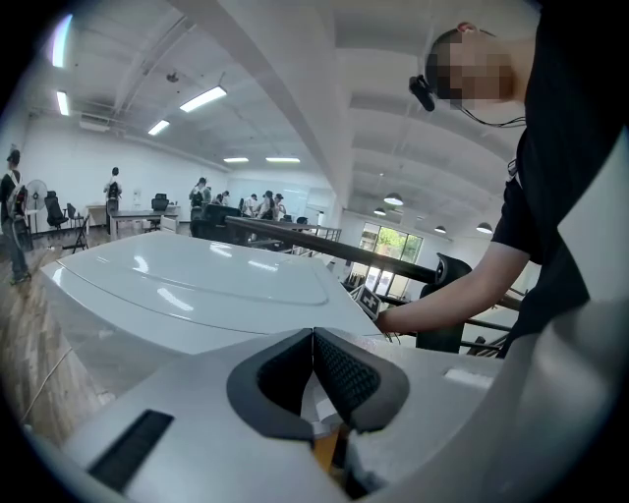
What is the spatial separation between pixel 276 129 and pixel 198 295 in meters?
4.762

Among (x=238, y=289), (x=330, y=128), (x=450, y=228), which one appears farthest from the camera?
(x=450, y=228)

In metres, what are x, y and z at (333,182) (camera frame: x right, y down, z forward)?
(0.524, -1.822, 3.636)

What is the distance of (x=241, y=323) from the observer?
0.376ft

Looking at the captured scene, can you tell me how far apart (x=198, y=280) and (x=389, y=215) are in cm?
598.5

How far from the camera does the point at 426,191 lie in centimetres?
419.4

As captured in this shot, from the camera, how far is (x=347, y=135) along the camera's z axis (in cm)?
277.4

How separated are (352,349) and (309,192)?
17.572 ft

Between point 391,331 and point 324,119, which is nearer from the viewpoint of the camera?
point 391,331

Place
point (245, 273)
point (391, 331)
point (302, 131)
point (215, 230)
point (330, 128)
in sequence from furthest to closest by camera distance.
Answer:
1. point (330, 128)
2. point (302, 131)
3. point (215, 230)
4. point (391, 331)
5. point (245, 273)

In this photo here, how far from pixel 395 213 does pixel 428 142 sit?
9.366 feet

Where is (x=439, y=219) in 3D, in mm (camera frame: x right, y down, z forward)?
(4728, -1221, 4518)

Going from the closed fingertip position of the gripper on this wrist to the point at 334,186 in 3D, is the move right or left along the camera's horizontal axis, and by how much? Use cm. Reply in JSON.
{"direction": "right", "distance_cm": 57.1}

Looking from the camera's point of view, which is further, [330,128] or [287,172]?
[287,172]

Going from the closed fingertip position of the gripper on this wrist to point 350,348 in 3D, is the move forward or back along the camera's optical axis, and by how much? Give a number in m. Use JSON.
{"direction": "back", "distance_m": 0.039}

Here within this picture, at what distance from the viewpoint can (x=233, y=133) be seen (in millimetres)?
3663

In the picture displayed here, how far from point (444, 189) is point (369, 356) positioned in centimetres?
593.5

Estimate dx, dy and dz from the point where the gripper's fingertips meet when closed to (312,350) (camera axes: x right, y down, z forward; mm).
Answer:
(-9, 16, -16)

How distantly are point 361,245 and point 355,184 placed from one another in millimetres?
2355

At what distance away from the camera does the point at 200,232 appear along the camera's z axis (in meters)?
1.052

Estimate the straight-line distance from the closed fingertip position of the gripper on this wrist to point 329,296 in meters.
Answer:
0.097

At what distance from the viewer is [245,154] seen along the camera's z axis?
15.740 ft

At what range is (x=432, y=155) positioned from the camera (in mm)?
2746

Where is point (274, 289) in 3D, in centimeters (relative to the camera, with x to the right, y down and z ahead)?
(-5.1, 4.9, 19.0)

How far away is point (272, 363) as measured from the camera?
60 millimetres

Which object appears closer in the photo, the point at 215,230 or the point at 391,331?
the point at 391,331

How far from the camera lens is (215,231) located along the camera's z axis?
1.098 m
